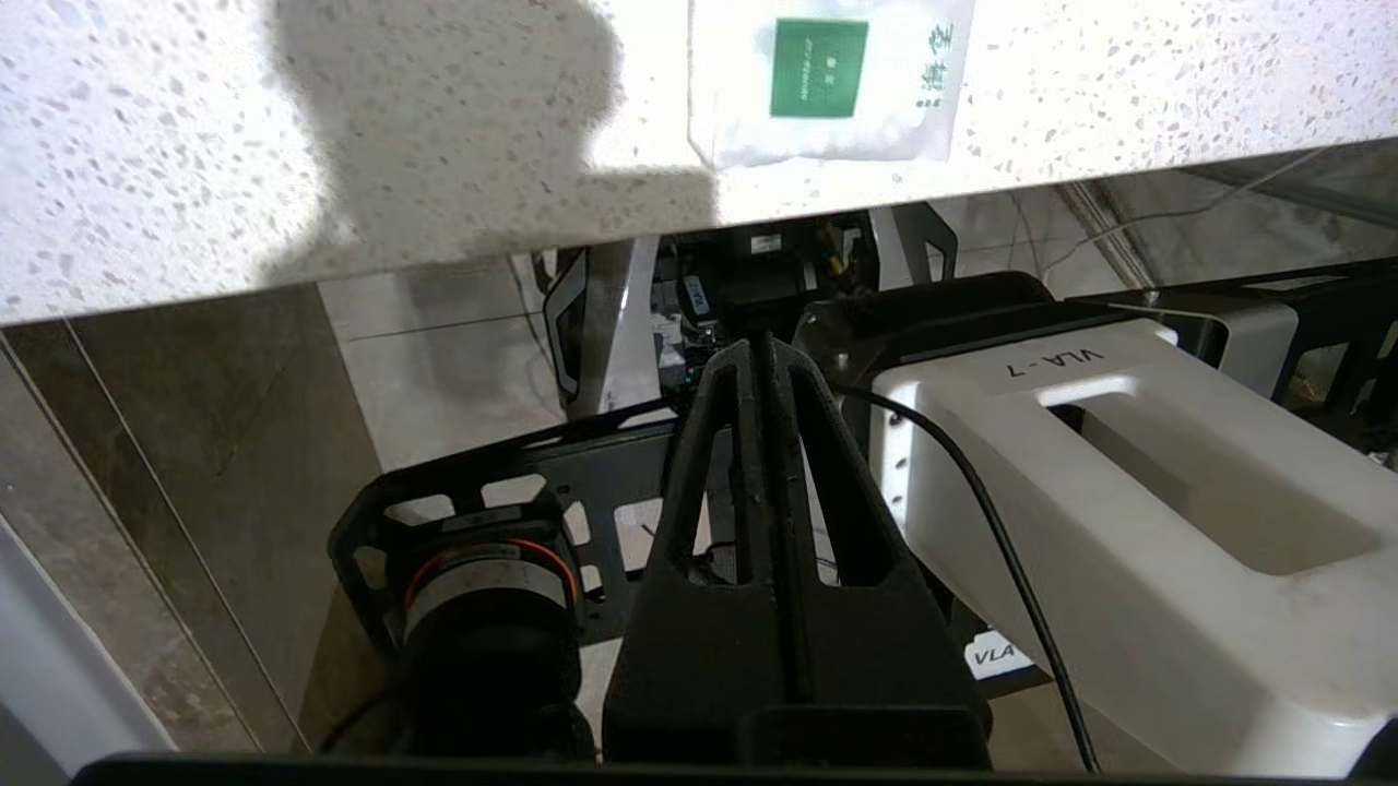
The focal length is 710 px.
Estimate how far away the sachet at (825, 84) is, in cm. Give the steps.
Physical size ~ 9.3 cm
Edges: (690, 84), (960, 84)
Apparent size = 960 - 690 = 270 px
Distance = focal length * physical size / apparent size = 710 * 9.3 / 270 = 24.5 cm
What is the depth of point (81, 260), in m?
0.217
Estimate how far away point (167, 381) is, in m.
0.627
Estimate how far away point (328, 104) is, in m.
0.212
